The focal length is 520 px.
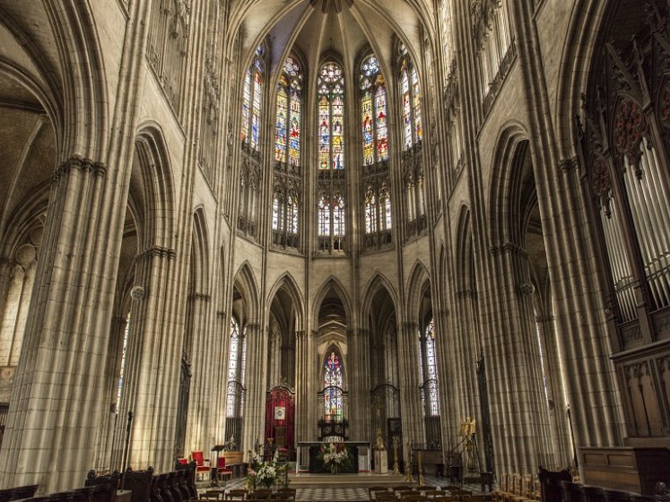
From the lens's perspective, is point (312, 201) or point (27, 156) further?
point (312, 201)

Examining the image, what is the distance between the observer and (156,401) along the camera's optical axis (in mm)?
15229

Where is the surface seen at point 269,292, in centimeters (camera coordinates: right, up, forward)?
(-354, -226, 2832)

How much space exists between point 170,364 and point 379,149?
782 inches

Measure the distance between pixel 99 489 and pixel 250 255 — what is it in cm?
1965

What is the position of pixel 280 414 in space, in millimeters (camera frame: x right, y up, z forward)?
(-3299, -9869, 31538)

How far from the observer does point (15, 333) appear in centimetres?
2218

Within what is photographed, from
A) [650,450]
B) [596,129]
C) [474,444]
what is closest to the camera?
[650,450]

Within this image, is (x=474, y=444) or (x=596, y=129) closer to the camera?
(x=596, y=129)

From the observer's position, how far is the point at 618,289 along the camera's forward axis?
9232 mm

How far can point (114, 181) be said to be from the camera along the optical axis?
11667 mm

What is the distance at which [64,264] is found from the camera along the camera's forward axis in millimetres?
10353

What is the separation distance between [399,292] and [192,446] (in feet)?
43.1

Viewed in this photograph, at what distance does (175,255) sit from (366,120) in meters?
19.2

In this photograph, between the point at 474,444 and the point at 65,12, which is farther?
the point at 474,444

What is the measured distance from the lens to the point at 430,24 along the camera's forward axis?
25.6 metres

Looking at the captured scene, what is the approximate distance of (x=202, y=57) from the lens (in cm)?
1960

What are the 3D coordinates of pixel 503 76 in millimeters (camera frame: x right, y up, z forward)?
(4909, 5079, 15247)

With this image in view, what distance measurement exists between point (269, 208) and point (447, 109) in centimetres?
1147

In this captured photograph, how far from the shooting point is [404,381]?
2687 centimetres

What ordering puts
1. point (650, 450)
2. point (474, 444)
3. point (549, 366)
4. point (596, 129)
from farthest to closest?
1. point (549, 366)
2. point (474, 444)
3. point (596, 129)
4. point (650, 450)

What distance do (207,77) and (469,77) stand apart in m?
10.5

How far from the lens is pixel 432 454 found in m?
23.9
